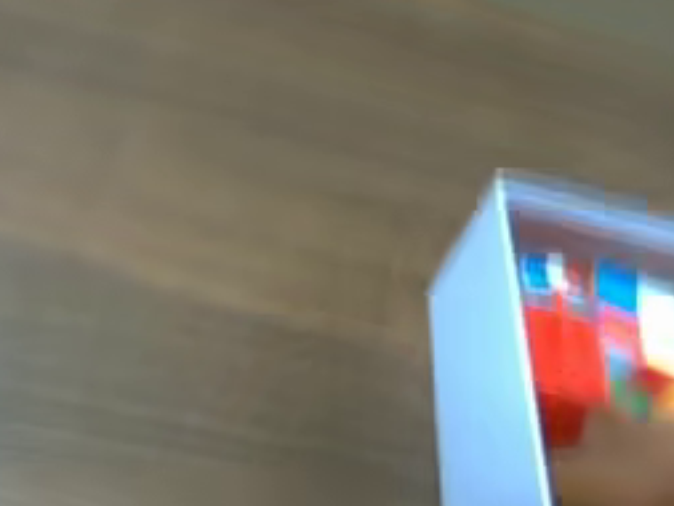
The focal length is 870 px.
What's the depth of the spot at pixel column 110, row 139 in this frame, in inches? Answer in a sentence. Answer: The spot at pixel column 110, row 139 is at a depth of 19.3 in.
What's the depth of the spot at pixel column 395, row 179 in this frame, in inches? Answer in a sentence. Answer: The spot at pixel column 395, row 179 is at a depth of 21.2 in.
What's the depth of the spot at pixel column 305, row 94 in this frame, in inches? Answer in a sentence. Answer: The spot at pixel column 305, row 94 is at a depth of 22.4 in.
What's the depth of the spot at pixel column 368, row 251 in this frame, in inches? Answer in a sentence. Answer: The spot at pixel column 368, row 251 is at a depth of 19.3 in.
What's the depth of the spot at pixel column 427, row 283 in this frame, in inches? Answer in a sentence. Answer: The spot at pixel column 427, row 283 is at a depth of 19.3 in.
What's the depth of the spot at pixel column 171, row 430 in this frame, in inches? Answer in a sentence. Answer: The spot at pixel column 171, row 430 is at a depth of 15.0 in.
